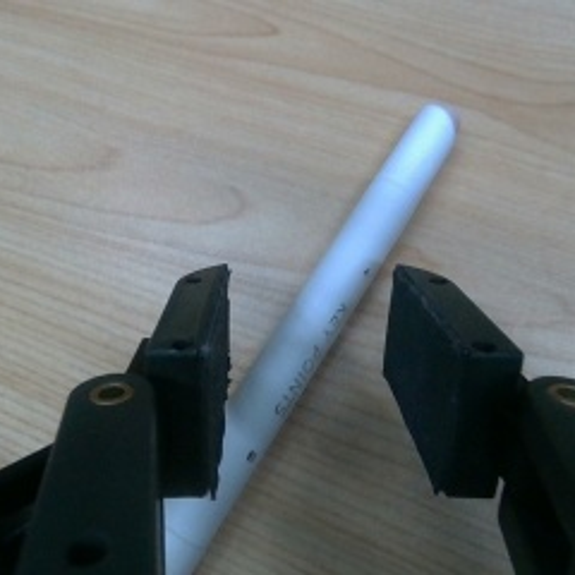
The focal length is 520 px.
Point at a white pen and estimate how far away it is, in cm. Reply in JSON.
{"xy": [386, 200], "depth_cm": 12.8}
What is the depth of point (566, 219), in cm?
13.0
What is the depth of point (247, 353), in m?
0.123
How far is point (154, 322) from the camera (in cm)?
12.8
